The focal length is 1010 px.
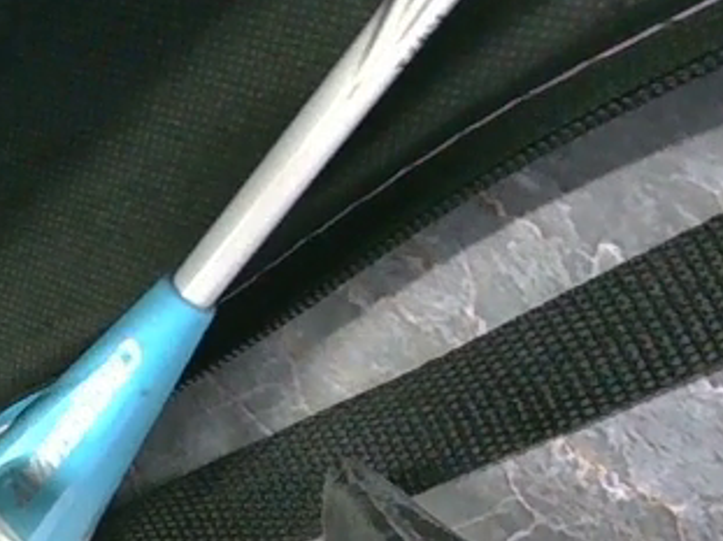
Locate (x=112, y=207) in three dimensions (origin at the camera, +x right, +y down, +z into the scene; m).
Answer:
(-0.039, -0.010, 0.154)

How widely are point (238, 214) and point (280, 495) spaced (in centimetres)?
5.1

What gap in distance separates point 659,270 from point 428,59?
0.148 ft

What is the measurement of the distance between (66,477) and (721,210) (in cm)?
10.4

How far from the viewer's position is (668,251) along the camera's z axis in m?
0.156

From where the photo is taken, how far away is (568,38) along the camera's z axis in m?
0.149

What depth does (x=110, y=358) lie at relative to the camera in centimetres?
15.4

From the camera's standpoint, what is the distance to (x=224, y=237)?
15.0 centimetres

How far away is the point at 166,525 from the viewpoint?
0.175 metres

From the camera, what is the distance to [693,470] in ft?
0.510

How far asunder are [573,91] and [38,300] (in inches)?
3.39

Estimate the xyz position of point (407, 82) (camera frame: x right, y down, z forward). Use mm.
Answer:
(6, -27, 151)

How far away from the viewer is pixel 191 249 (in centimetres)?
15.4

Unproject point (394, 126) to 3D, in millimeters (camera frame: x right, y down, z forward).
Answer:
(4, -21, 153)

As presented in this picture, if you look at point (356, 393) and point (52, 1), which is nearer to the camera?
point (52, 1)

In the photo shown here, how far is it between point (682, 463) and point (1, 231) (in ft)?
0.357

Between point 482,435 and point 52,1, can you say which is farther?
point 482,435

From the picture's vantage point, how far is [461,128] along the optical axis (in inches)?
6.15

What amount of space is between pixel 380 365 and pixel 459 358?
0.041ft

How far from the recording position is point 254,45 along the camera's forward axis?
0.481ft
